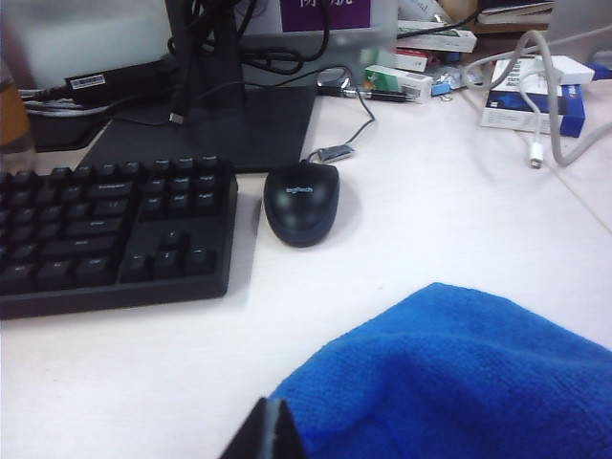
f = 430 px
the black mouse width - 2.2 inches
